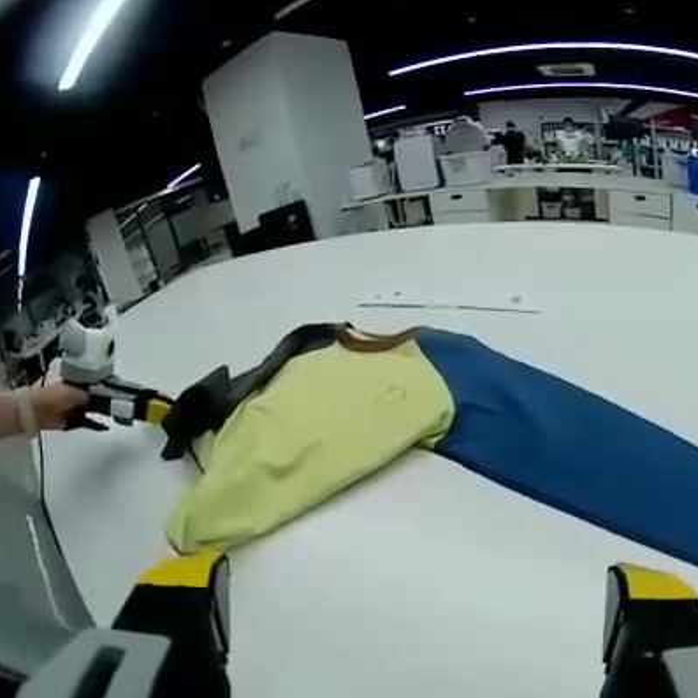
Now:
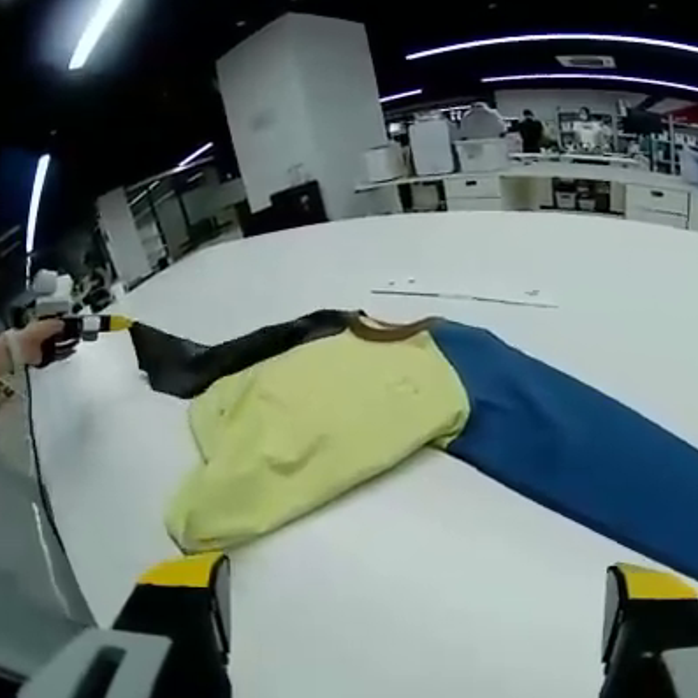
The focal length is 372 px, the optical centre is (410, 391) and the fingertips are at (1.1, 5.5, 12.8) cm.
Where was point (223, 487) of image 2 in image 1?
[220, 492]
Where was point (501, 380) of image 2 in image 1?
[487, 383]
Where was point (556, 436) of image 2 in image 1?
[542, 434]
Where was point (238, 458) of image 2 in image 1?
[234, 465]
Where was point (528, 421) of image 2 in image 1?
[513, 420]
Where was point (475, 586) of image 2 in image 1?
[467, 578]
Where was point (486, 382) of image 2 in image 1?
[471, 385]
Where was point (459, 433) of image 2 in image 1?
[445, 433]
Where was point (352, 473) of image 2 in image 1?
[344, 475]
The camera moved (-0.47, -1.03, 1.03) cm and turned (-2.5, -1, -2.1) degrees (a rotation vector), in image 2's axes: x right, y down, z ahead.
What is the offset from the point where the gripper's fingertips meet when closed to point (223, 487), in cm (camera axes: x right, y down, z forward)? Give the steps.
Match in image 1: (220, 492)
Lens distortion: large, but it mostly cancels out here
Corrected for the turn = (220, 492) rotated by (2.5, 1, 2.1) degrees = (227, 467)
Parallax in y = 467 - 487 = -20 px
Pixels from centre = 467 - 391 = 76 px
Depth = (focal length * move down - pixels from centre * move ahead) / parallax = (372 * (-1.03) - 76 * 1.03) / (-20) = (-383.16 - 78.28) / (-20) = -461.44 / (-20) = 23.1 cm
Right of the camera: about -13.2 cm
Down from the camera: about 6.7 cm
From the fingertips = (right, down, depth) - fingertips = (-13.2, 6.7, 23.1) - (1.1, 5.5, 12.8) = (-14.3, 1.2, 10.3) cm
Would the fingertips close on that exact spot? no
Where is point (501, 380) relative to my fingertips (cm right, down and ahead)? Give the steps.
Match in image 1: (487, 383)
Lens distortion: too large to triangulate
Estimated depth: about 32.9 cm
Right of the camera: about 8.2 cm
Down from the camera: about -1.0 cm
From the fingertips = (right, down, depth) - fingertips = (8.2, -1.0, 32.9) - (1.1, 5.5, 12.8) = (7.1, -6.5, 20.1) cm
Would the fingertips close on that exact spot? no
